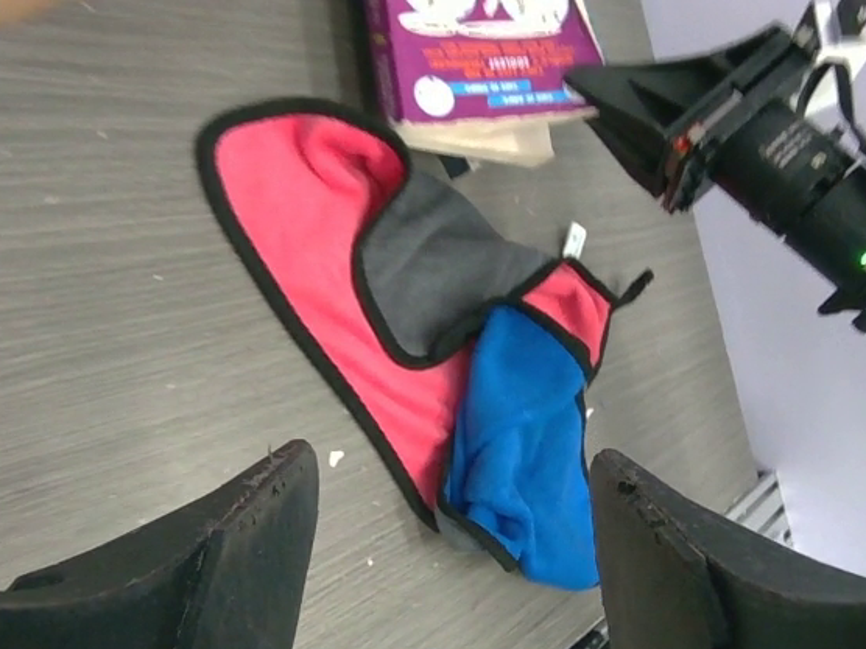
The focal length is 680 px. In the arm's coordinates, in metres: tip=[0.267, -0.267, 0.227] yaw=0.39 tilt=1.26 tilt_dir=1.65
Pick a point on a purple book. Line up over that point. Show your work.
Purple book: pixel (474, 55)
Going straight down, the gripper lands at: (126, 508)
Offset right in the picture ≈ 0.133 m
Offset up in the picture ≈ 0.263 m
Picture right, in the arm's axes = (cos(yaw), sin(yaw)) = (cos(0.39), sin(0.39)) = (0.925, 0.380)
Picture up, in the arm's axes = (-sin(yaw), cos(yaw)) = (-0.380, 0.925)
Move = offset right × picture right + offset up × picture up = 0.133 × (0.925, 0.380) + 0.263 × (-0.380, 0.925) = (0.023, 0.294) m
New position = tip + move = (0.267, -0.267) + (0.023, 0.294) = (0.290, 0.027) m
Distance to move = √(0.023² + 0.294²) = 0.295 m
Already lined up (within 0.02 m)? 0.295 ≥ 0.02, so no
